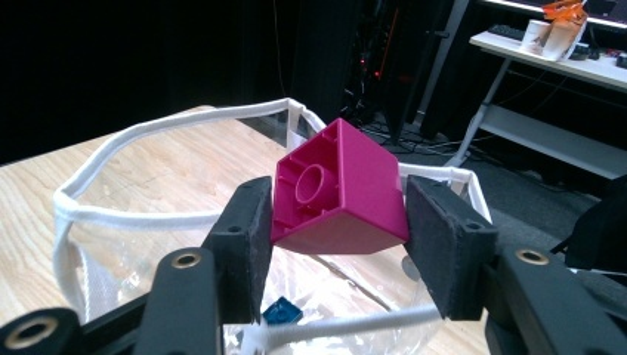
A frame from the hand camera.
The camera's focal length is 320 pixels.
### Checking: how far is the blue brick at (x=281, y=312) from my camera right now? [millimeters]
338 millimeters

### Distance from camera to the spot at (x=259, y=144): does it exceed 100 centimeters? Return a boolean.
false

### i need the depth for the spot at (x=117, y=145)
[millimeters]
225 millimeters

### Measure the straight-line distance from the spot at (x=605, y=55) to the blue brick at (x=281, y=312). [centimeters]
172.8 centimeters

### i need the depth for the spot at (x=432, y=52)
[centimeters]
186.7 centimeters

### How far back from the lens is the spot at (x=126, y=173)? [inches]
19.4 inches

